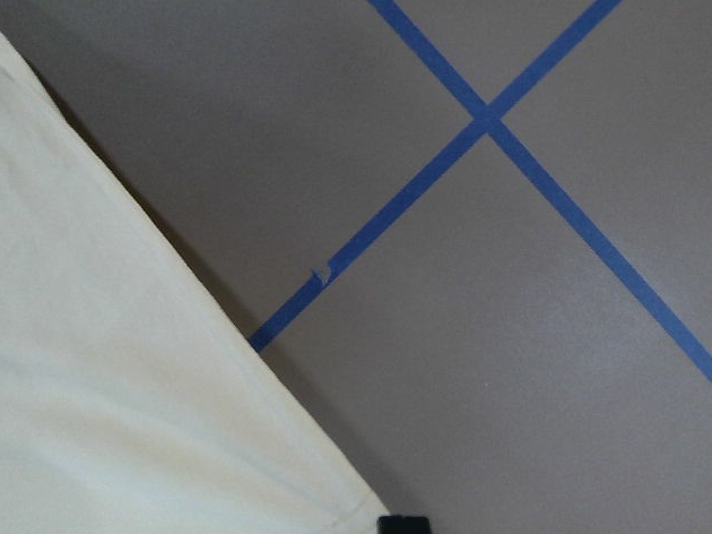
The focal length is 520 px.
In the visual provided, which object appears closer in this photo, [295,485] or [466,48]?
[295,485]

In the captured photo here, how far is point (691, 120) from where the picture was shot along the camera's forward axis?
284 mm

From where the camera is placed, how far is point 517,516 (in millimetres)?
308

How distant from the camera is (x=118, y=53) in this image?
0.278 meters

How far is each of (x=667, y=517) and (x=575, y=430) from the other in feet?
0.262

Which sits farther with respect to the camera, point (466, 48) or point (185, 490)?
point (466, 48)

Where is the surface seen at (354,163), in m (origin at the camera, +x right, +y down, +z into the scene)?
(-0.001, -0.057, 0.286)

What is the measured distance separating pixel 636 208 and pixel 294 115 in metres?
0.196

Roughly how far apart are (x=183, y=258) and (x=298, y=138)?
0.091 m

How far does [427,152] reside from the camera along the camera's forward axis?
285 mm

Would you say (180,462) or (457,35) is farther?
(457,35)

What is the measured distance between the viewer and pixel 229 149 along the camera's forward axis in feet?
0.932

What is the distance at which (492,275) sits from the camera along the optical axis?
0.961 feet

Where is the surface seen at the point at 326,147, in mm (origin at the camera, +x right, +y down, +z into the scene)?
(-16, -65, 285)

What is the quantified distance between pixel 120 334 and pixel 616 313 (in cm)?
26.8

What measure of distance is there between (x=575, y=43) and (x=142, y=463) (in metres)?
0.304

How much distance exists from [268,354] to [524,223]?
16.1 centimetres

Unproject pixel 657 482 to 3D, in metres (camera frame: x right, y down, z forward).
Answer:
(0.178, 0.127, 0.307)

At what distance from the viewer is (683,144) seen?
0.286 metres

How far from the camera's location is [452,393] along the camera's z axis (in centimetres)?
29.9

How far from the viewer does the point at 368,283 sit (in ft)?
0.961
